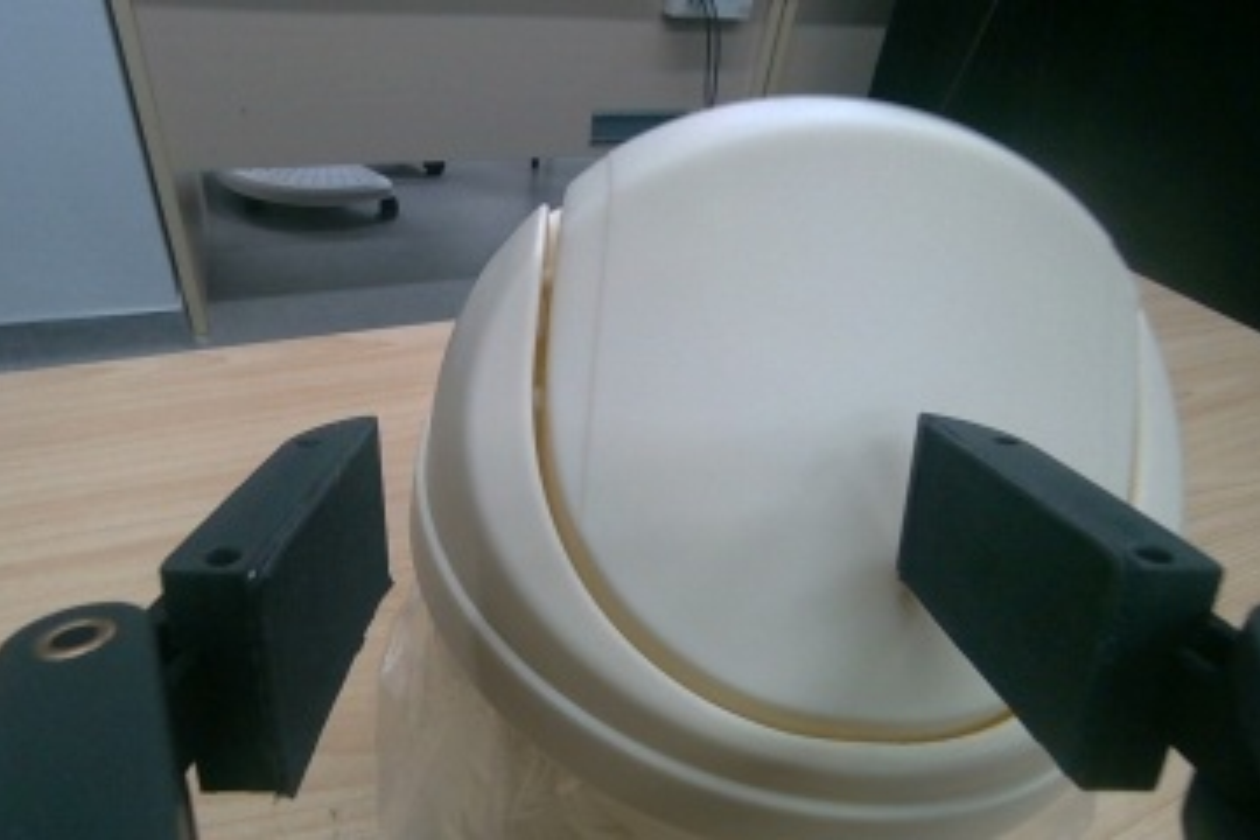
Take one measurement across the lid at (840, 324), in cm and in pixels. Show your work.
Actual span ≈ 9.1 cm
Endpoints: (821, 738), (851, 101)
Span in pixels = √((851 − 821)² + (738 − 101)²) = 638 px
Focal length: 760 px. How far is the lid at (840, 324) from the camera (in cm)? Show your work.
Depth = focal length × actual span ÷ span in pixels = 760 × 9.1 ÷ 638 = 10.8 cm
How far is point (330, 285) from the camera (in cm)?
155.1
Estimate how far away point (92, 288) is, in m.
1.304
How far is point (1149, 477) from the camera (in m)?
0.117
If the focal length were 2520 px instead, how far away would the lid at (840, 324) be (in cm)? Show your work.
Depth = focal length × actual span ÷ span in pixels = 2520 × 9.1 ÷ 638 = 35.9 cm
